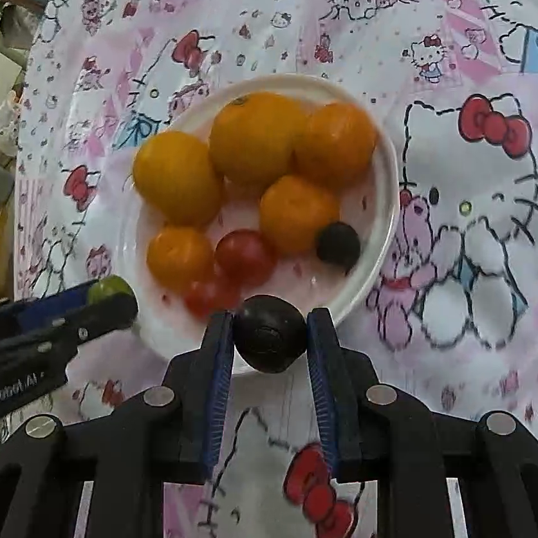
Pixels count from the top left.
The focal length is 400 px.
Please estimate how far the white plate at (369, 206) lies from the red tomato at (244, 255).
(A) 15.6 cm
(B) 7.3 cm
B
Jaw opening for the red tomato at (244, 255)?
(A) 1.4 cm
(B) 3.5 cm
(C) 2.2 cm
B
